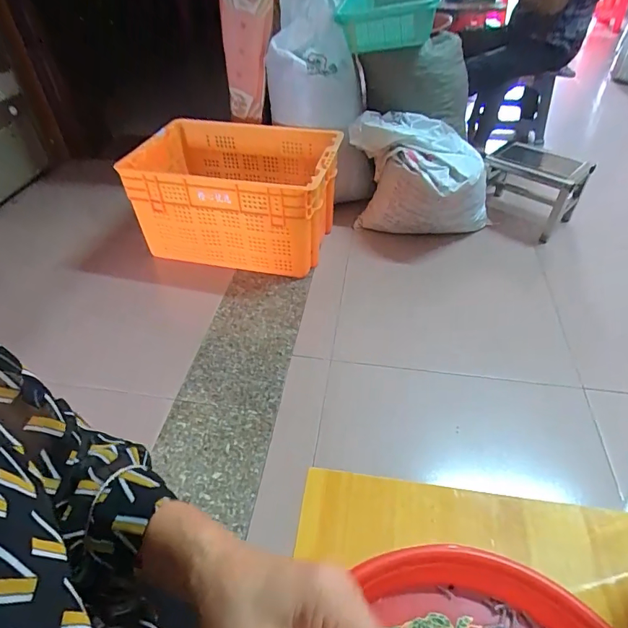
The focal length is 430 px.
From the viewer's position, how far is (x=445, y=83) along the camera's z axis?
1.538m

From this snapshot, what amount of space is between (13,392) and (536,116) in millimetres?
2840

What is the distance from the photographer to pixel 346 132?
4.859ft

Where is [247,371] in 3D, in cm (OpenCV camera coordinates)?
(-16.8, 14.6, 110.0)

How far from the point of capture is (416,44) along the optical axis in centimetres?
141.4

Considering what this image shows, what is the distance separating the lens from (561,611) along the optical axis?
274 millimetres

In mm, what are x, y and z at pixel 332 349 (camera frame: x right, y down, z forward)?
(71, 134, 1652)

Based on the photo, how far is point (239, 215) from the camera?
4.103ft

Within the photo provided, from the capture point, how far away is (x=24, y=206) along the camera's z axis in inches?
65.97

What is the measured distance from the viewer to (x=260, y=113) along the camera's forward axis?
1.515 metres

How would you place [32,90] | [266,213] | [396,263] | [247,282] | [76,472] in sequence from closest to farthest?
1. [76,472]
2. [266,213]
3. [247,282]
4. [396,263]
5. [32,90]

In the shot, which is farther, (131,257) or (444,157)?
(131,257)

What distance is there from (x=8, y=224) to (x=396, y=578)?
191.1cm

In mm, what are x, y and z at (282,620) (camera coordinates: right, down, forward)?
(-15, 142, 200)

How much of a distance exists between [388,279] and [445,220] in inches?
11.21

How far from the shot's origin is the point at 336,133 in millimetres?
1406

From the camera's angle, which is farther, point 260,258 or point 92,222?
point 92,222

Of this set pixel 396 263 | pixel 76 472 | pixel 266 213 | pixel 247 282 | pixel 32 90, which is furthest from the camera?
pixel 32 90

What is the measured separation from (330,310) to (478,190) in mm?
667

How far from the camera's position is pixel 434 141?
4.734ft

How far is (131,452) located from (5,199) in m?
1.798

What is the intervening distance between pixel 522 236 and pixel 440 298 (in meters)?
0.396

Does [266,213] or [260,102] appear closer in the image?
[266,213]
